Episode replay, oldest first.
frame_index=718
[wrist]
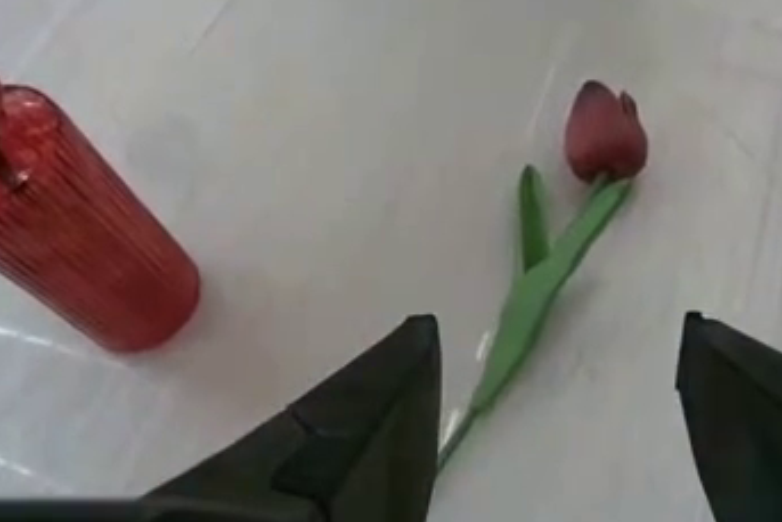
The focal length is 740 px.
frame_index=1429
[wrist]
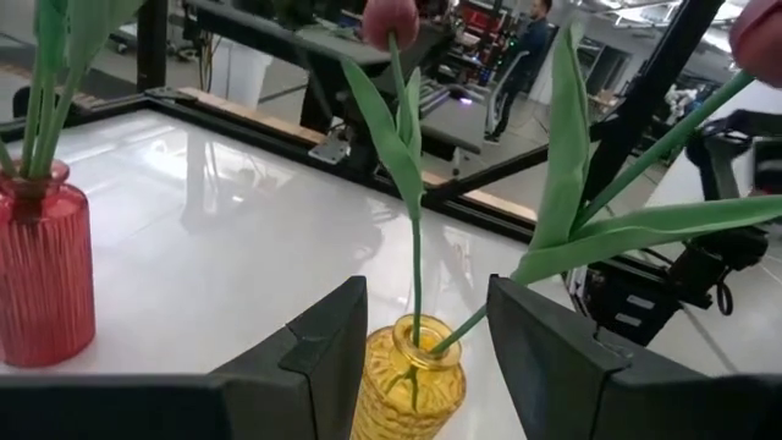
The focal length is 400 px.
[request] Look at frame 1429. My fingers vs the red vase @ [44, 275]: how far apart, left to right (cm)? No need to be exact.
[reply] left: 22
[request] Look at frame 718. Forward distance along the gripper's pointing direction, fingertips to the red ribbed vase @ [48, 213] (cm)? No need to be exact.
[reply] 13
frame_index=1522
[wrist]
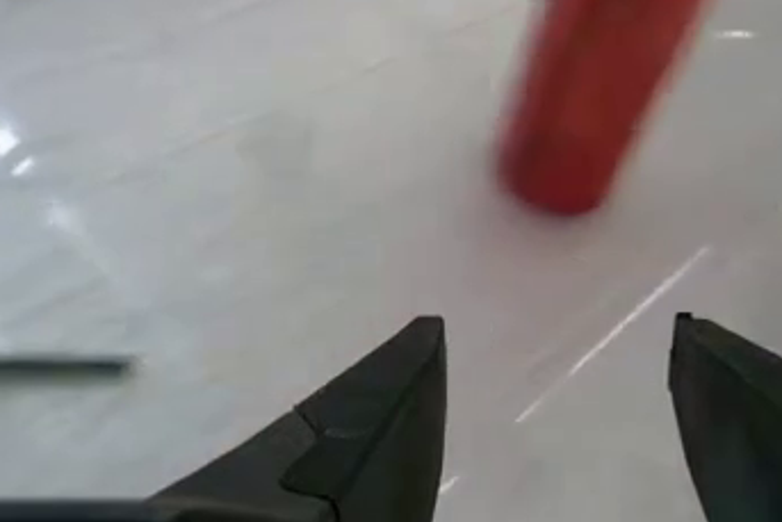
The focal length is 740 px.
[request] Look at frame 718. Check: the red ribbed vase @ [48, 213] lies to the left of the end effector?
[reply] yes
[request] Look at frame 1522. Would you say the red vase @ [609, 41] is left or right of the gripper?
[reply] right
